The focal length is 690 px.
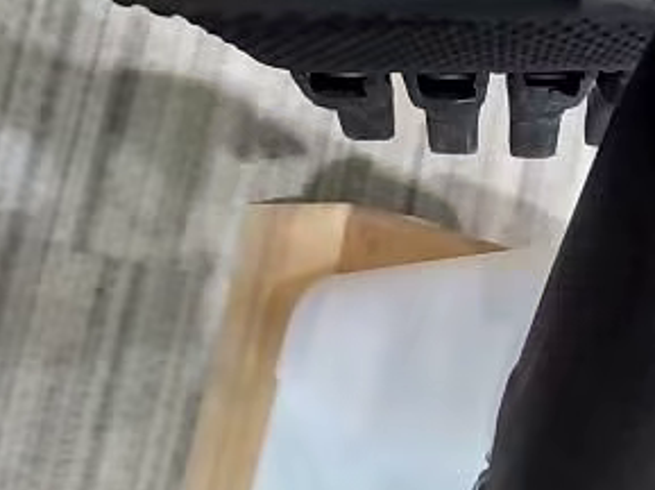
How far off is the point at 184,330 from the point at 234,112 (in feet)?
0.603

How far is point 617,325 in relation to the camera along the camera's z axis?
0.244ft

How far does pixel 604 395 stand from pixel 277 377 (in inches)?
17.09

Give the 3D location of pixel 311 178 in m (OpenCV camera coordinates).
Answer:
(-0.013, -0.060, 0.645)

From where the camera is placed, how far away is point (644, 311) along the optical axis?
71 millimetres

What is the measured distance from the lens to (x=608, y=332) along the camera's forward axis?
7.6 centimetres

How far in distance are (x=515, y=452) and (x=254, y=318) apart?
0.482 m

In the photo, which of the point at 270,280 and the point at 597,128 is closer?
the point at 597,128

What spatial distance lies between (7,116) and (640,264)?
55.2 centimetres

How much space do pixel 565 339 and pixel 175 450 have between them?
0.584 m

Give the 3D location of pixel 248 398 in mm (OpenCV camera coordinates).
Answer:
(-55, 114, 556)

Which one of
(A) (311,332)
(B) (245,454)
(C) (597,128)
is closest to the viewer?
(C) (597,128)

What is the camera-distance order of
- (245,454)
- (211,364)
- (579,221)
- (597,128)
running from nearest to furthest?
(579,221)
(597,128)
(245,454)
(211,364)

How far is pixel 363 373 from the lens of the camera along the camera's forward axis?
15.76 inches

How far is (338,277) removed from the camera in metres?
0.468

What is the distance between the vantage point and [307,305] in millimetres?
485

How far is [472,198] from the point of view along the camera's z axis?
72.8 cm

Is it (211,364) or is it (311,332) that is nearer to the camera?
(311,332)

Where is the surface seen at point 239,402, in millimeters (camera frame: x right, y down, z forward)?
(-63, 120, 570)

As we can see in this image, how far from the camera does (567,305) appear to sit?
3.23 inches

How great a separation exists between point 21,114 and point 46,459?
0.252 metres

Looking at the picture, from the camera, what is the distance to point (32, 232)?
22.35 inches

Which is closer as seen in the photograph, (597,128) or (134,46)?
(597,128)
